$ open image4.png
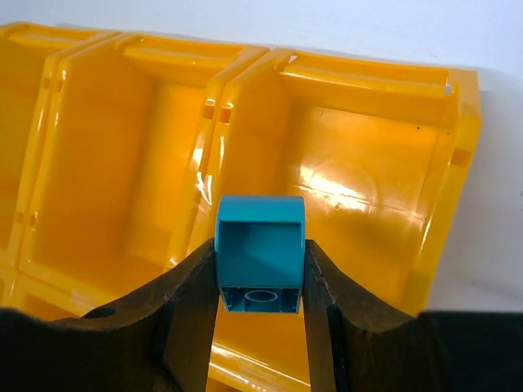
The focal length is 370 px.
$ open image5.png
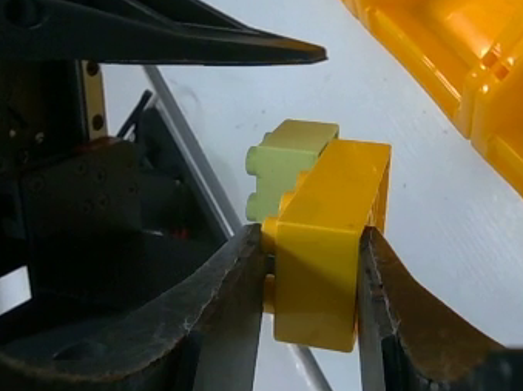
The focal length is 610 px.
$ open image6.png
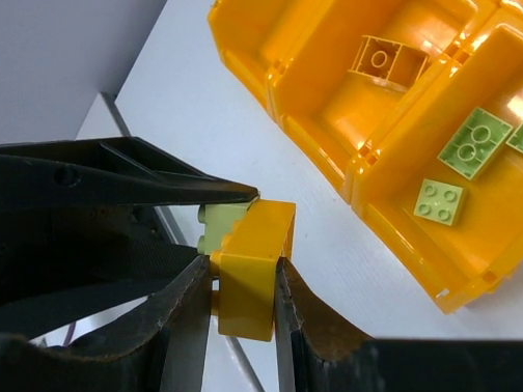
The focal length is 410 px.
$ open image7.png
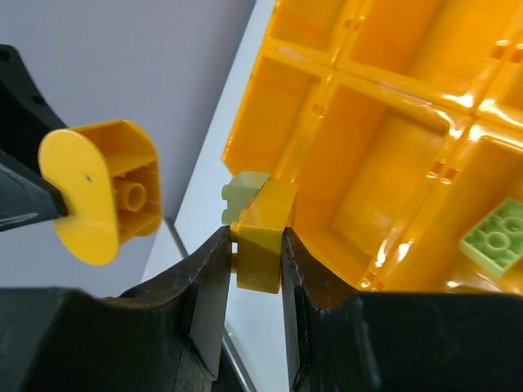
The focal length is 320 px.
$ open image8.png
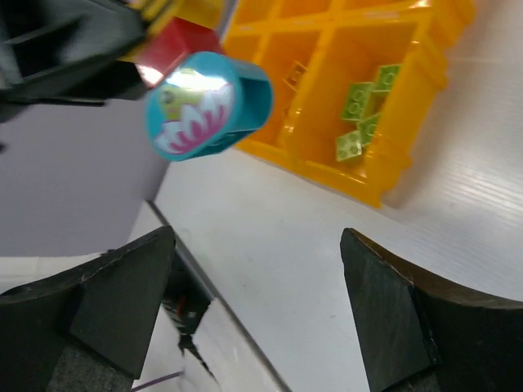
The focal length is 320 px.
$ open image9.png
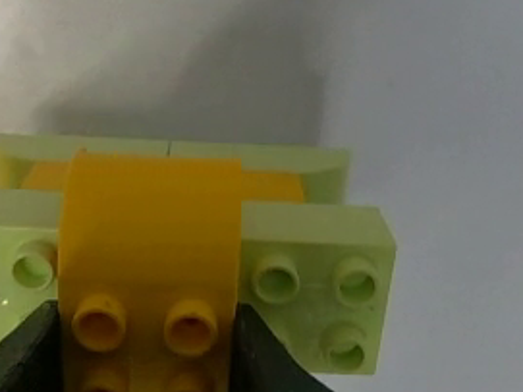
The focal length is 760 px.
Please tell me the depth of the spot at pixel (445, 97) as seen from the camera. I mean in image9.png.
~234 millimeters.
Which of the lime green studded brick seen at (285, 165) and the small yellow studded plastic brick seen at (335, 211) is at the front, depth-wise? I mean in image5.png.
The small yellow studded plastic brick.
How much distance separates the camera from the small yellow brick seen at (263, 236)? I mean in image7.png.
~135 millimeters.
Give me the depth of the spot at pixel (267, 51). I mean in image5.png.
~173 millimeters.
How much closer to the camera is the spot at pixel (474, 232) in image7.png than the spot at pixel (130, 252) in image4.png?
73 millimeters.
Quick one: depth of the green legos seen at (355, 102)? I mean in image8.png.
~388 millimeters.
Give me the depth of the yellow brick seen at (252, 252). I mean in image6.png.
~138 millimeters.
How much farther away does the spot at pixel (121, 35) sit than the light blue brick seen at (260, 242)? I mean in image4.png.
~134 millimeters.
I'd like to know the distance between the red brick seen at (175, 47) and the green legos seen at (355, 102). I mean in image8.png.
~286 millimeters.
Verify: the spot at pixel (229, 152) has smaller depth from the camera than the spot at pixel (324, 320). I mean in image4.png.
No.
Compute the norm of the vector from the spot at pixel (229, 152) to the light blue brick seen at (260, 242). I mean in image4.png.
~72 millimeters.
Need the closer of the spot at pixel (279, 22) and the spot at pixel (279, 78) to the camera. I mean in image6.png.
The spot at pixel (279, 78).
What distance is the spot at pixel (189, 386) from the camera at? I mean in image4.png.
~93 millimeters.
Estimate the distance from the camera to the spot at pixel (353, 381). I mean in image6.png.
~38 millimeters.
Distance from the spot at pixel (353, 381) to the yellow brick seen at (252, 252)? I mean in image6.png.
~101 millimeters.
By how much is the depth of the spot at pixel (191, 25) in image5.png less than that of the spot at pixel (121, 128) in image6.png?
494 millimeters.
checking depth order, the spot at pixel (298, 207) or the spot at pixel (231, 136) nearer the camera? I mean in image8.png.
The spot at pixel (231, 136).
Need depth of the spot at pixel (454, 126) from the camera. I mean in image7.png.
~192 millimeters.
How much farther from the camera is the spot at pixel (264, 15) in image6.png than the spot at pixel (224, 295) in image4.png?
317 millimeters.
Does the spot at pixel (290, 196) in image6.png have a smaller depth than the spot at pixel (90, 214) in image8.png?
Yes.
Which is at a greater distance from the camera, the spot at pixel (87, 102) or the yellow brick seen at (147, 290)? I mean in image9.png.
The spot at pixel (87, 102).
